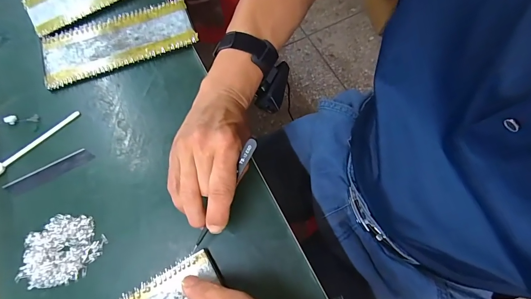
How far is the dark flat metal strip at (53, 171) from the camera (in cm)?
34.1
